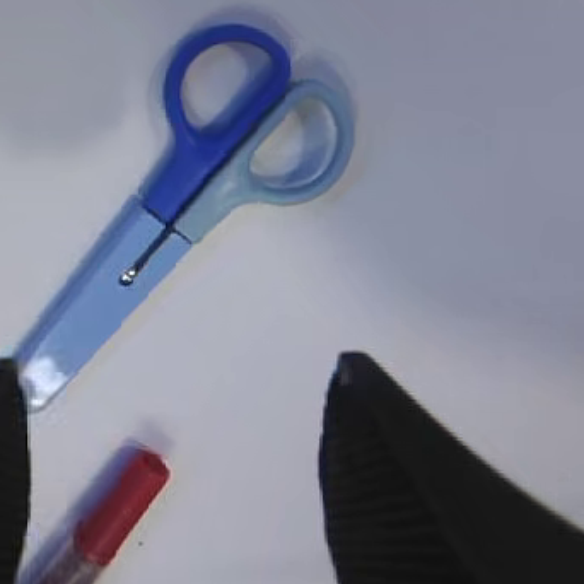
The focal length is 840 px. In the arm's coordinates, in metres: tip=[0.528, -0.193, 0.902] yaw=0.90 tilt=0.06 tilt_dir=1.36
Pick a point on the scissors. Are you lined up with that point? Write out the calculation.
Scissors: pixel (204, 180)
Going straight down, the gripper lands at: (141, 138)
Gap right in the picture ≈ 0.017 m
Gap up in the picture ≈ -0.010 m
Picture right, in the arm's axes = (cos(yaw), sin(yaw)) = (cos(0.90), sin(0.90)) = (0.622, 0.783)
Picture up, in the arm's axes = (-sin(yaw), cos(yaw)) = (-0.783, 0.622)
Move = gap right * picture right + gap up * picture up = 0.017 * (0.622, 0.783) + (-0.010) * (-0.783, 0.622) = (0.018, 0.007) m
New position = tip + move = (0.528, -0.193) + (0.018, 0.007) = (0.546, -0.186) m
Distance to move = sqrt(0.018^2 + 0.007^2) = 0.019 m
Lined up (within 0.02 m)? 0.019 < 0.02, so yes
